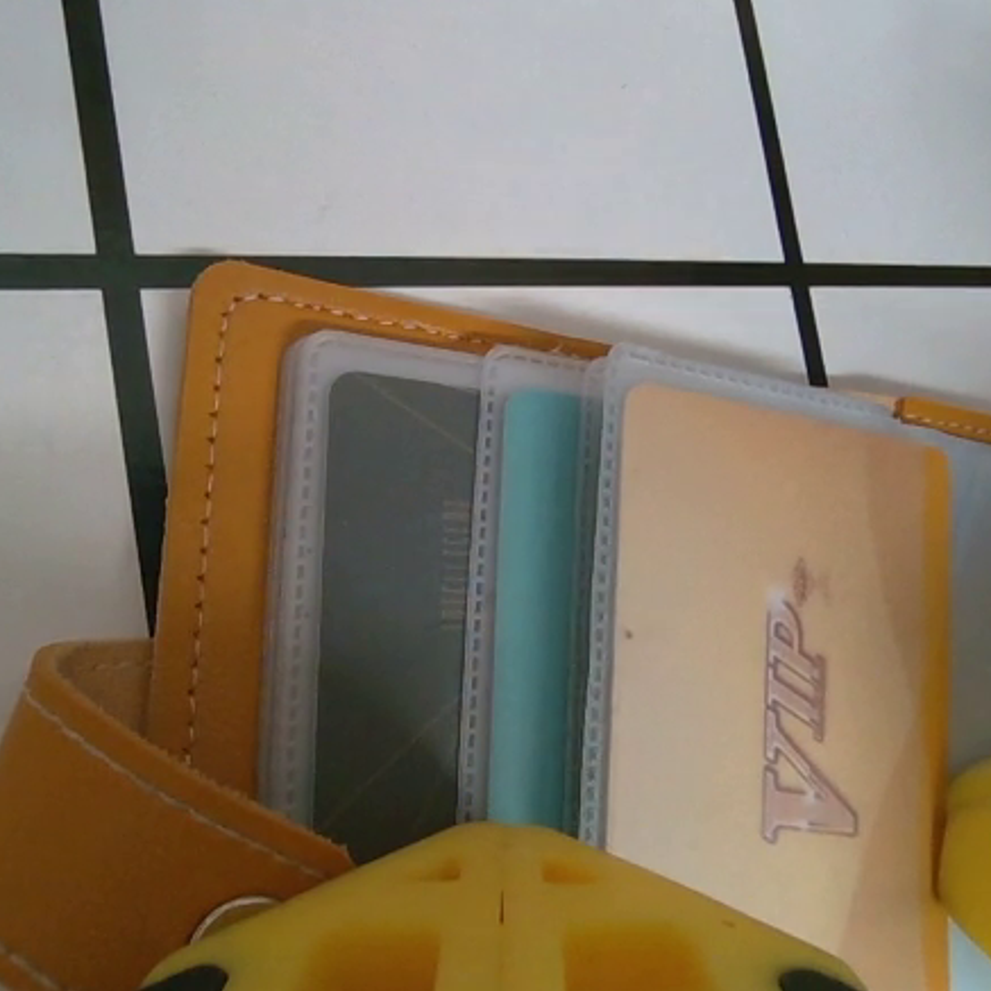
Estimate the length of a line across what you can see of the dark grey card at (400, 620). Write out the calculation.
Actual span: about 1.6 cm
Opposite edges: (321, 616), (463, 624)
Apparent span = sqrt((463 - 321)^2 + (624 - 616)^2) = 142 px
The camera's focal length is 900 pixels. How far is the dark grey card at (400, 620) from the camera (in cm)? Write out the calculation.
Distance = focal length * actual span / apparent span = 900 * 1.6 / 142 = 10.1 cm
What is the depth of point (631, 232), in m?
0.128
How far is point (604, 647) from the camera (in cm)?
9.8
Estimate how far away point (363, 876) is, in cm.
7.8
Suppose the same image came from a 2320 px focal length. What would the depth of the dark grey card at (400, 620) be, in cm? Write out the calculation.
Distance = focal length * actual span / apparent span = 2320 * 1.6 / 142 = 26.1 cm
